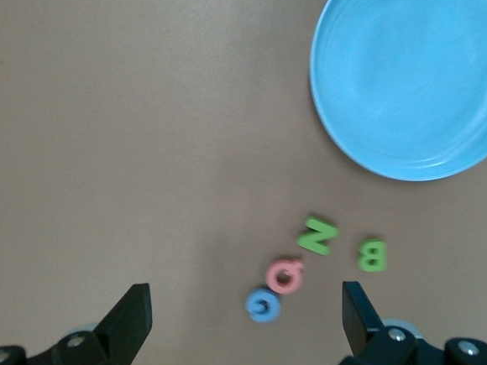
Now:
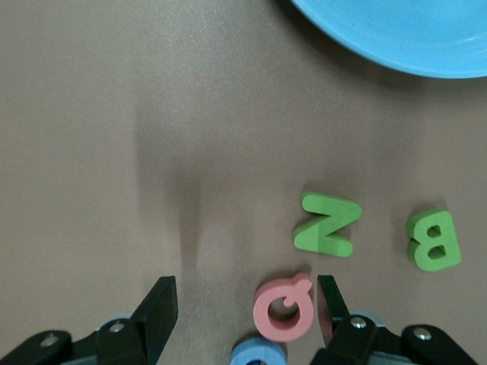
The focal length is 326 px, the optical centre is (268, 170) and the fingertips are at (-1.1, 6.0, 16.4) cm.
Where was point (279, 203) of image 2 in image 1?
[293, 219]
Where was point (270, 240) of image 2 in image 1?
[283, 237]
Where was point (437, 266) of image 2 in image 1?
[371, 269]
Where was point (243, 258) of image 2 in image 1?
[266, 243]
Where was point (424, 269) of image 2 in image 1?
[363, 270]
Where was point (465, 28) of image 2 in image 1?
[411, 149]
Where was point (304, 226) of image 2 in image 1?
[304, 234]
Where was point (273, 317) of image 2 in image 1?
[277, 279]
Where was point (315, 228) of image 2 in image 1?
[310, 237]
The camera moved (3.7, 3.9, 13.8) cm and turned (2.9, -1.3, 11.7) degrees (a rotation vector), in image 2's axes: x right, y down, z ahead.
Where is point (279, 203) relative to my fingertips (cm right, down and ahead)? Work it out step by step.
Same point in image 1: (293, 219)
Lens distortion: small
Without the rotation = (293, 219) rotated by (-2.9, 1.3, -11.7) degrees = (312, 229)
Disparity in x = 312 − 279 = 33 px
Pixels from centre = 312 − 268 = 44 px
Depth = (focal length × move right − pixels from centre × move ahead) / disparity = (326 × 3.7 − 44 × 13.8) / 33 = (1206.2 − 607.2) / 33 = 599 / 33 = 18.2 cm
Right of the camera = (x − centre x) × depth / focal length = (279 − 268) × 18.2 / 326 = 0.6 cm
Down from the camera = (y − centre y) × depth / focal length = (203 − 170) × 18.2 / 326 = 1.8 cm
Offset = (right, down, depth) − fingertips = (0.6, 1.8, 18.2) − (-1.1, 6.0, 16.4) = (1.7, -4.2, 1.8) cm
Between the fingers? no
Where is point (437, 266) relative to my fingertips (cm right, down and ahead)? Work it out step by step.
Same point in image 1: (371, 269)
Lens distortion: small
Without the rotation = (371, 269) rotated by (-2.9, 1.3, -11.7) degrees = (401, 264)
Disparity in x = 401 − 437 = -36 px
Pixels from centre = 401 − 268 = 133 px
Depth = (focal length × move right − pixels from centre × move ahead) / disparity = (326 × 3.7 − 133 × 13.8) / (-36) = (1206.2 − 1835.4) / (-36) = -629.2 / (-36) = 17.5 cm
Right of the camera = (x − centre x) × depth / focal length = (437 − 268) × 17.5 / 326 = 9.1 cm
Down from the camera = (y − centre y) × depth / focal length = (266 − 170) × 17.5 / 326 = 5.2 cm
Offset = (right, down, depth) − fingertips = (9.1, 5.2, 17.5) − (-1.1, 6.0, 16.4) = (10.2, -0.8, 1.1) cm
Between the fingers? no
